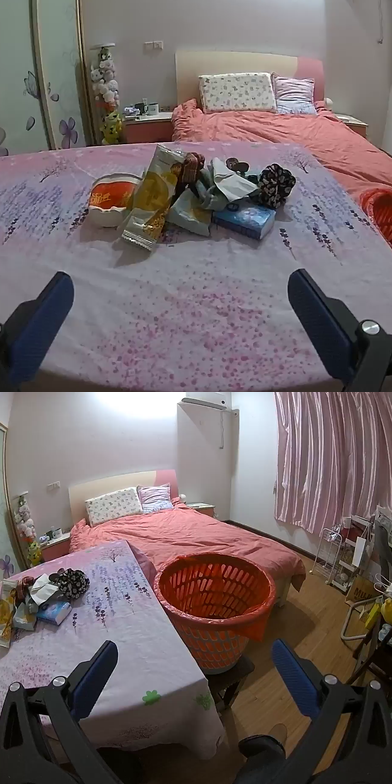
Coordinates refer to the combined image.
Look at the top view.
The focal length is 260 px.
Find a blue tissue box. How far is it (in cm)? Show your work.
Pixel: (244, 219)
Opposite edges: (224, 208), (271, 227)
Apparent size = √((271 − 224)² + (227 − 208)²) = 51 px
True size ≈ 6.9 cm
Depth = focal length × true size ÷ apparent size = 260 × 6.9 ÷ 51 = 35.2 cm
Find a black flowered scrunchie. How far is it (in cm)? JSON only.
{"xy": [276, 183], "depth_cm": 36.8}
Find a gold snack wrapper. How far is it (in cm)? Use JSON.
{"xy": [151, 202], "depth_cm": 34.1}
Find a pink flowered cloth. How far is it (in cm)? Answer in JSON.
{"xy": [183, 329], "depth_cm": 22.1}
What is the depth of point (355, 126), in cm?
206.5
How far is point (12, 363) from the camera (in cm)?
5.3
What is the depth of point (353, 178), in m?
1.02
